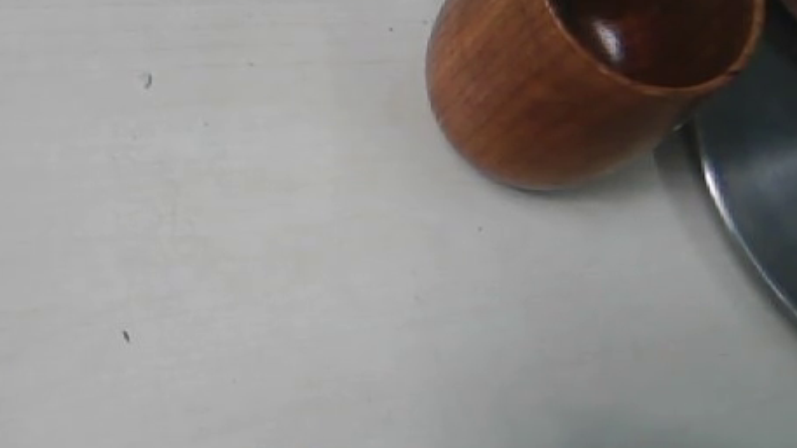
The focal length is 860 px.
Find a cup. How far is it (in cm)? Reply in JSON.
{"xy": [564, 72], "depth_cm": 21.2}
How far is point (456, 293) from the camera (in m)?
0.27
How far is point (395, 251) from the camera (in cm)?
26.8
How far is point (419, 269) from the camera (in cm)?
26.8
